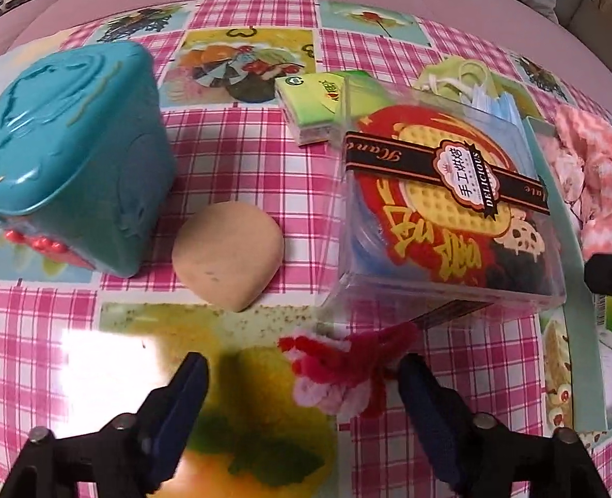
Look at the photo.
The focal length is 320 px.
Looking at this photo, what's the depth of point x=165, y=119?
The depth is 184 millimetres.

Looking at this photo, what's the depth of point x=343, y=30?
The depth is 251 millimetres.

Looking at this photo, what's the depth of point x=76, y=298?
The depth is 131 millimetres.

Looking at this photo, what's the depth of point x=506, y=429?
The depth is 64 millimetres.

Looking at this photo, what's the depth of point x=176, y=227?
The depth is 154 millimetres.

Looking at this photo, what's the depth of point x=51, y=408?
The depth is 106 millimetres.

